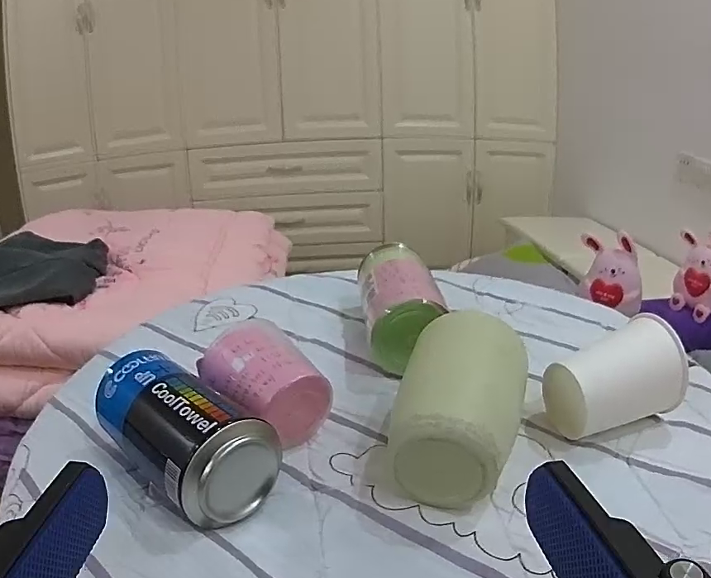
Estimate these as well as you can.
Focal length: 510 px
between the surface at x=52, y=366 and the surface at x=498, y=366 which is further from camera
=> The surface at x=52, y=366.
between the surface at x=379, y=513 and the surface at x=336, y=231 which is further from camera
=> The surface at x=336, y=231.
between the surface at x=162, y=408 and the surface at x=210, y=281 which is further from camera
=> The surface at x=210, y=281.
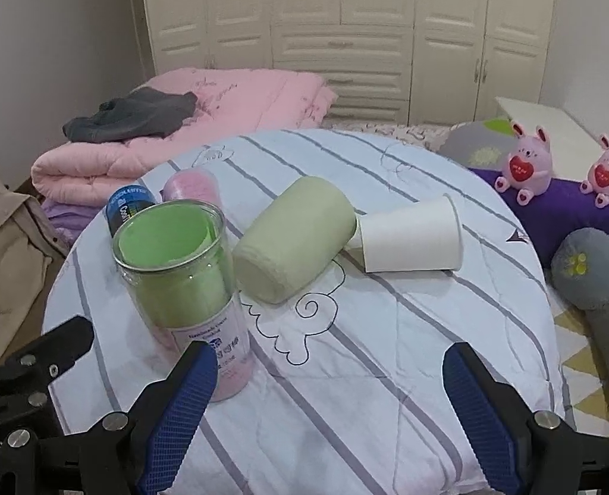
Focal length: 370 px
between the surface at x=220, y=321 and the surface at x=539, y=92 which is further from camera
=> The surface at x=539, y=92.
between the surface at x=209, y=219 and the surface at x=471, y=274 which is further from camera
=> The surface at x=471, y=274.
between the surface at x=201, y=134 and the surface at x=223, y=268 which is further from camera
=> The surface at x=201, y=134.
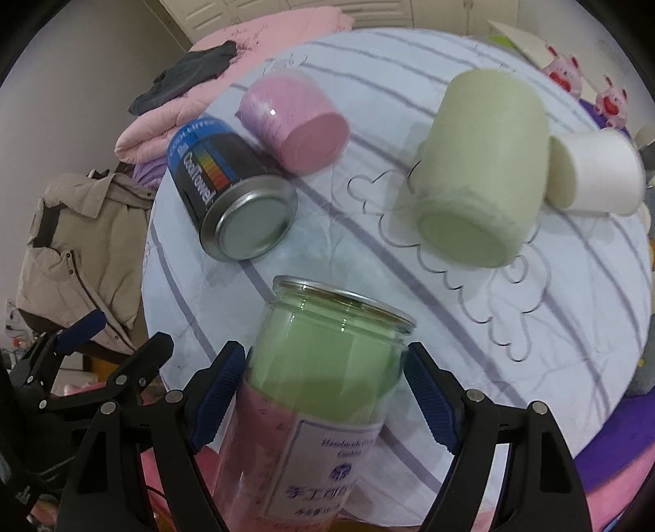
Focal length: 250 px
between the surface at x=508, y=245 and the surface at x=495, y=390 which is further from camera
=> The surface at x=495, y=390.
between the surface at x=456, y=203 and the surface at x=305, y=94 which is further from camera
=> The surface at x=305, y=94.
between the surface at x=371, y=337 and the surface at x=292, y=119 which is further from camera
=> The surface at x=292, y=119.
